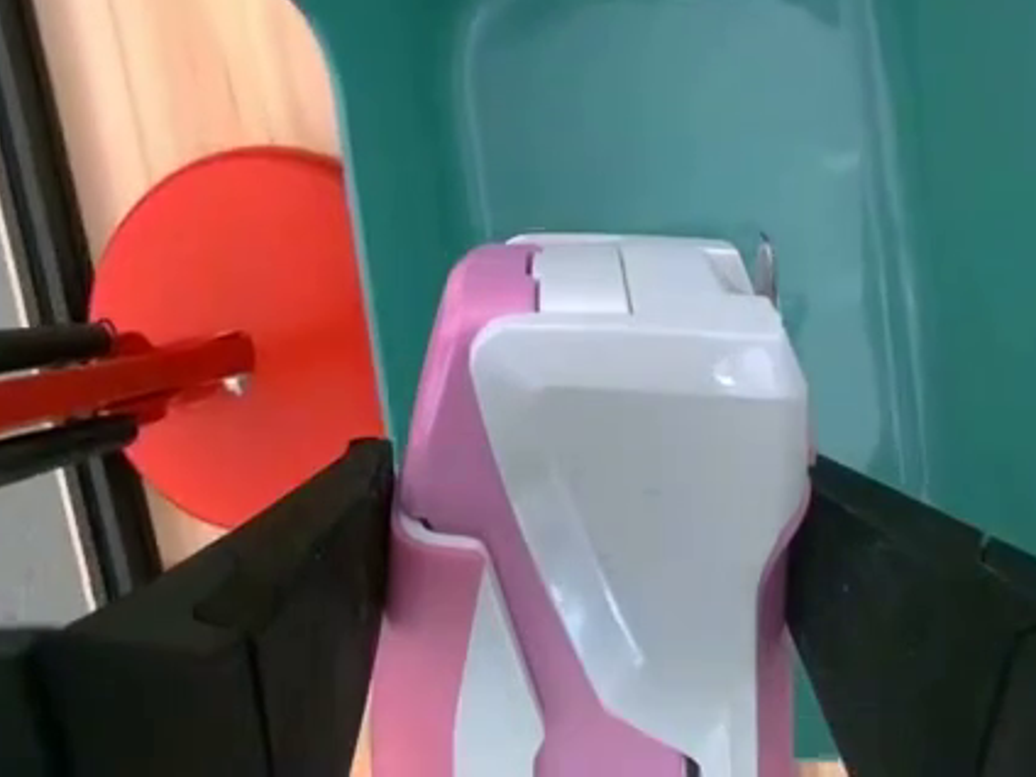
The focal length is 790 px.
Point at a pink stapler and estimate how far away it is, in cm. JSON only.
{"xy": [607, 482], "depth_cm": 8.2}
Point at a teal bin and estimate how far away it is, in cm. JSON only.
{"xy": [878, 79], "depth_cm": 25.7}
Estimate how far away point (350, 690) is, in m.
0.08
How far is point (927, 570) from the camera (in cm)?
6.9
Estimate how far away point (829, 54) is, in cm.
25.9
